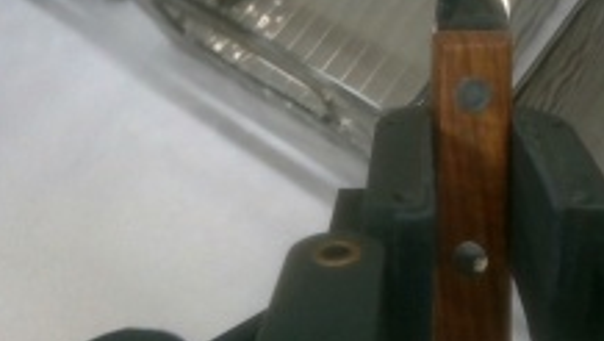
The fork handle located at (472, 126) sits 8.1 centimeters from the camera.
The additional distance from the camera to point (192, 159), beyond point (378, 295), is 20.8 centimeters.
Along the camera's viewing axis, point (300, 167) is 25.4 centimeters out.
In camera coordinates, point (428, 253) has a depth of 7.0 centimeters.
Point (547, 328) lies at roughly 7.0 centimeters from the camera.
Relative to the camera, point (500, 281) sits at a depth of 8.3 centimeters.
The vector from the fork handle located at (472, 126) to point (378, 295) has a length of 3.1 centimeters.
